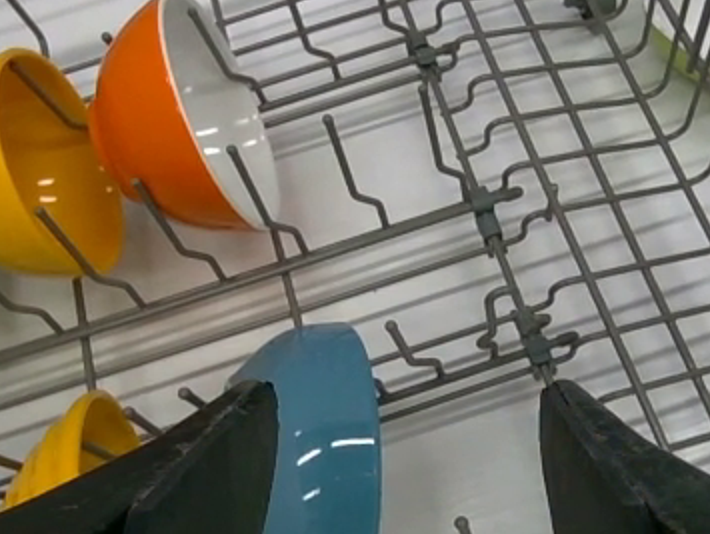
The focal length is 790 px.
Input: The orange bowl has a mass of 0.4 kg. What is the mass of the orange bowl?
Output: 0.4 kg
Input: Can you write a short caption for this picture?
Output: Colourful bowls stand among the prongs of a grey wire rack.
Input: I want to know how far the teal blue bowl at (315, 479) is from the camera. Answer in cm. No need to be exact. Spell it out.
Output: twenty-six centimetres
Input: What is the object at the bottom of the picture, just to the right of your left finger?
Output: a blue bowl
Input: Answer this for the image: the surface at (691, 67) closer to the camera than the surface at (119, 501)? True or false?
Output: false
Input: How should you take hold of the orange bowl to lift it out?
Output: gently by the rim, clear of the prongs
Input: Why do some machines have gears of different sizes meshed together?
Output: Gears of different sizes let a machine trade speed for turning force, or the other way round.
